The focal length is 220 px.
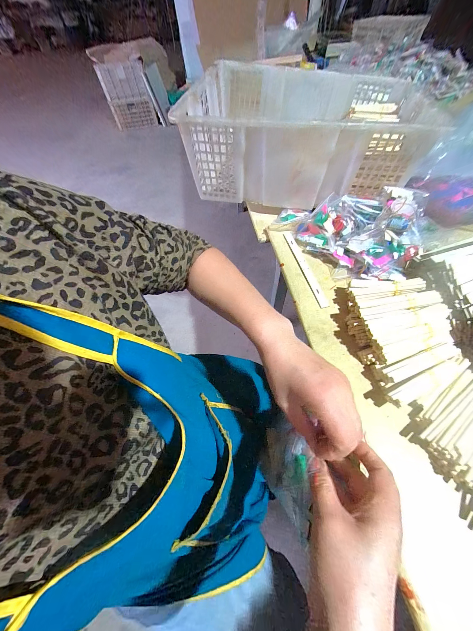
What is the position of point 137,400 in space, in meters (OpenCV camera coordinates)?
(-0.102, 0.088, 0.228)

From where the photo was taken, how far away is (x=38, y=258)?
173 mm

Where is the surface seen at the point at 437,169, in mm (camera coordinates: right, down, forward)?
(439, -319, 481)

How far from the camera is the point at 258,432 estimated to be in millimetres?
416

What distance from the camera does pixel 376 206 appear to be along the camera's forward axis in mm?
427

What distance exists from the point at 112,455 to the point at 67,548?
0.062 metres

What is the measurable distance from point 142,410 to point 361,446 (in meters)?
0.241

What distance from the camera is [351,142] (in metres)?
0.386

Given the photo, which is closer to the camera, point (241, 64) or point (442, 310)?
point (442, 310)

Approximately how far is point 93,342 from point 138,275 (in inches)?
3.86

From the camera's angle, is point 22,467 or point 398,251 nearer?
point 22,467

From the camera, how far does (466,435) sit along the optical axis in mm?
250

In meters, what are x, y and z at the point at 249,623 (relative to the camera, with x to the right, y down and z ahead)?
(0.020, 0.483, 0.346)

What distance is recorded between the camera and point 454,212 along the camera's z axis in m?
0.433

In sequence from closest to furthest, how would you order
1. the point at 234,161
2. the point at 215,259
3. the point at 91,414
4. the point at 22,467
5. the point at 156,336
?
the point at 22,467 < the point at 91,414 < the point at 156,336 < the point at 215,259 < the point at 234,161

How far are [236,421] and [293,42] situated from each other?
1.941 m

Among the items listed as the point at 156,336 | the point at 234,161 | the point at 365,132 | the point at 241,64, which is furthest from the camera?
the point at 241,64

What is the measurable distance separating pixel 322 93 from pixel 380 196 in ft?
1.253

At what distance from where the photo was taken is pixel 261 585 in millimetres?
377

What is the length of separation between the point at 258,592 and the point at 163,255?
0.563 metres

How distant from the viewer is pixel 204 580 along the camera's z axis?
13.02 inches

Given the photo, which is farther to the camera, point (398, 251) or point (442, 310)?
point (398, 251)

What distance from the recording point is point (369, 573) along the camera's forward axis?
0.157 m
